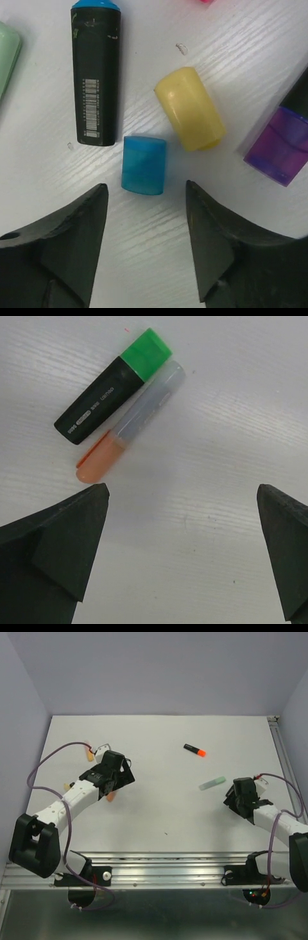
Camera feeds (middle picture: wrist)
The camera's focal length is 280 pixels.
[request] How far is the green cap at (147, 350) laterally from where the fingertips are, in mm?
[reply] left 28
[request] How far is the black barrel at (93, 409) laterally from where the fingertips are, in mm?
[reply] left 69
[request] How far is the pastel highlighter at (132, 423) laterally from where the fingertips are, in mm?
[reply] left 41
